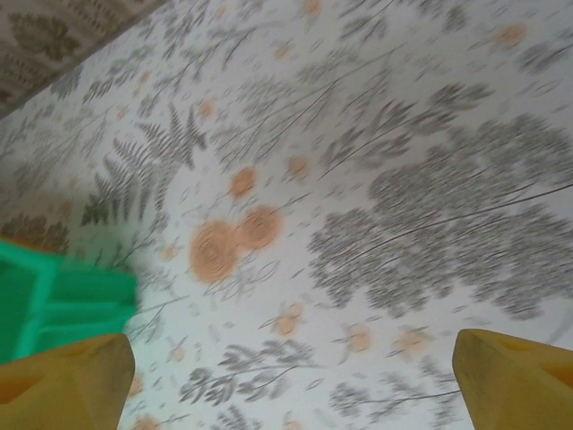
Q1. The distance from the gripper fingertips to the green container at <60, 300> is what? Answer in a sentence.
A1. The distance separating the green container at <60, 300> from the fingertips is 19.6 cm.

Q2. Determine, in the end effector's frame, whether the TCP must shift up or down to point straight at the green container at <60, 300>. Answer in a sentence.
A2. For pointing at the green container at <60, 300>, the required vertical shift in the tool frame is down.

